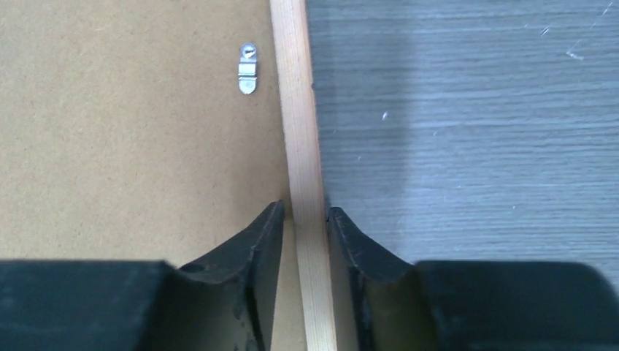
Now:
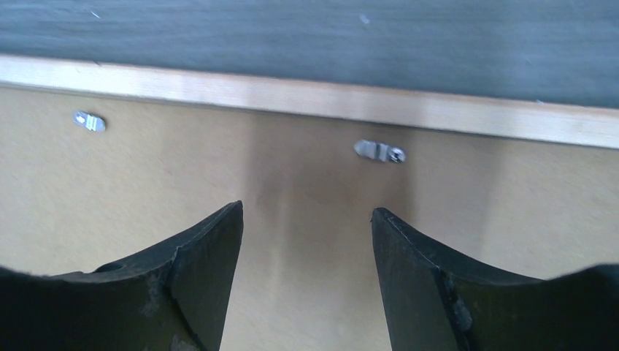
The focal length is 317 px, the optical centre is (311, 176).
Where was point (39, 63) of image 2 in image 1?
out of view
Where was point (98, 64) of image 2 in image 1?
out of view
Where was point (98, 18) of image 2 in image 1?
out of view
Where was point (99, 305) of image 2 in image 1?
on the gripper
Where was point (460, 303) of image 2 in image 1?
on the gripper
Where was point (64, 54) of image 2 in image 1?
out of view
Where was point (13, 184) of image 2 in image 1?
out of view
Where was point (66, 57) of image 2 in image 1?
out of view
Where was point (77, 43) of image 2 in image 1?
out of view
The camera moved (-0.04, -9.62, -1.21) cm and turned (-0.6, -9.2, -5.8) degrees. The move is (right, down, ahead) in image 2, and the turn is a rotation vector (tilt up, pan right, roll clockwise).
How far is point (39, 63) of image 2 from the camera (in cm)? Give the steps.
In image 1: out of view, so can't triangulate
Depth by eye ≈ 18.7 cm
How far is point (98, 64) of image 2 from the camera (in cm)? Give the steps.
In image 1: out of view, so can't triangulate
Depth by eye ≈ 18.0 cm
